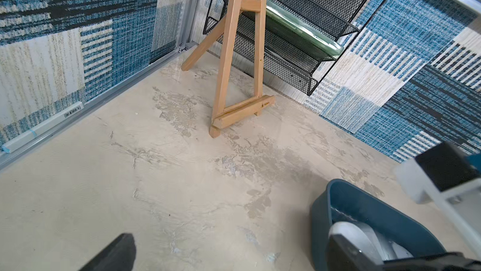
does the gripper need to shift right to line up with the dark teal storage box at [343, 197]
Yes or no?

Yes.

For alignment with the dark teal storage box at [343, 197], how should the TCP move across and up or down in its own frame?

8.1 inches right and 7.4 inches down.

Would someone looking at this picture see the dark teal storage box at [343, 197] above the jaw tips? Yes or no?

Yes.

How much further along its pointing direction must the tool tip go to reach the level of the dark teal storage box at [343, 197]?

8.6 inches.

